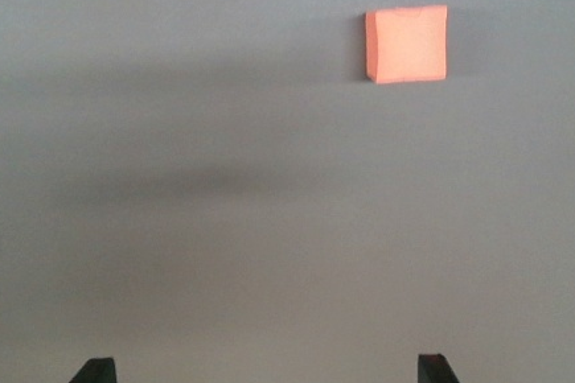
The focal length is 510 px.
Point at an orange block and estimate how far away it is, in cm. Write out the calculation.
Pixel: (409, 44)
Edges: (405, 7), (407, 83)
Span in the image = √((407 - 405)² + (83 - 7)²) = 76 px
True span ≈ 6.4 cm
Distance = focal length · true span / span in the image = 510 · 6.4 / 76 = 42.9 cm
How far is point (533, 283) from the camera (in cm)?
57.5
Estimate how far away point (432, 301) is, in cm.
58.3
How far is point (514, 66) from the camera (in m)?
0.50
